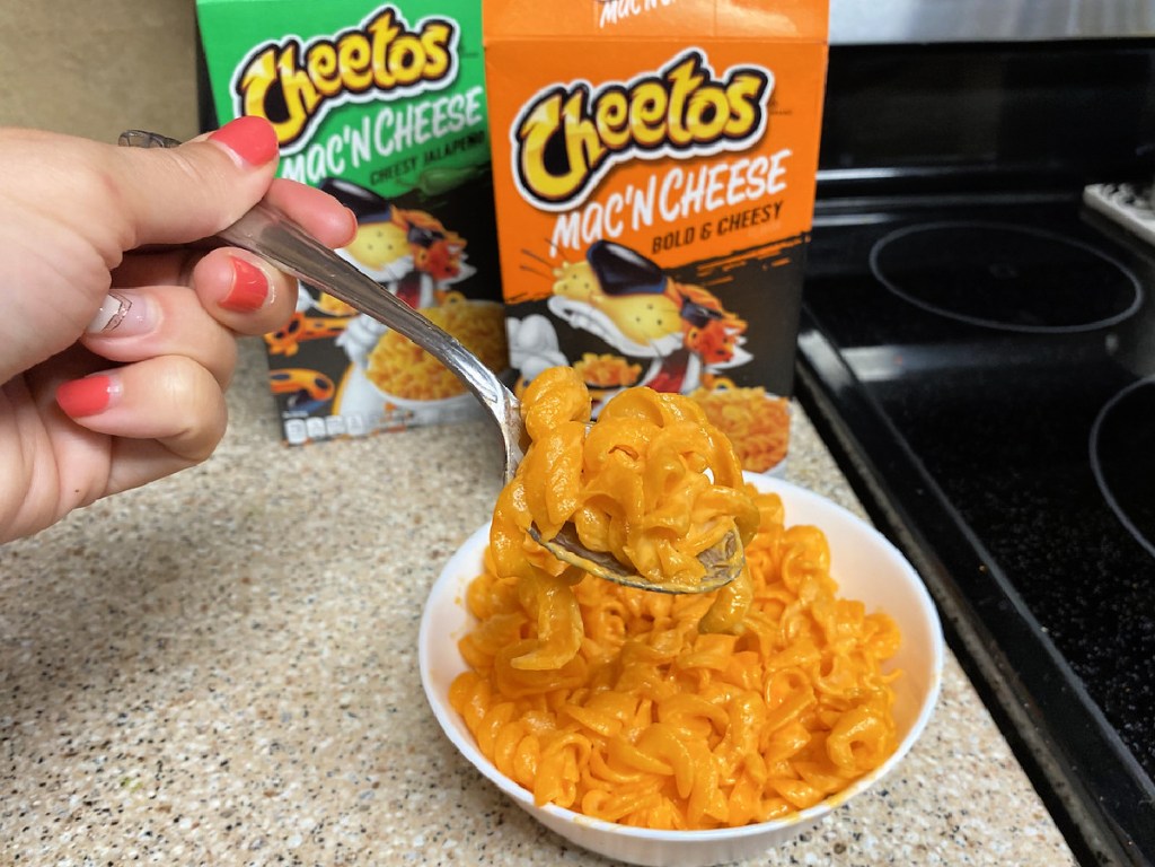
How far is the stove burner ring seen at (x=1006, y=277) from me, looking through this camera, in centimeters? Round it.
Roughly 79 centimeters.

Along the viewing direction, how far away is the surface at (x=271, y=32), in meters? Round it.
Roughly 0.58 meters.

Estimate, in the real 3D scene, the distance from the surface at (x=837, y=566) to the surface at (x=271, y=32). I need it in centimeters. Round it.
Roughly 32 centimeters.

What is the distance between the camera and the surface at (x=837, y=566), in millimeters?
Roughly 558 millimeters.

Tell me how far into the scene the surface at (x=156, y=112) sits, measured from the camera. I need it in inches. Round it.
Roughly 29 inches.

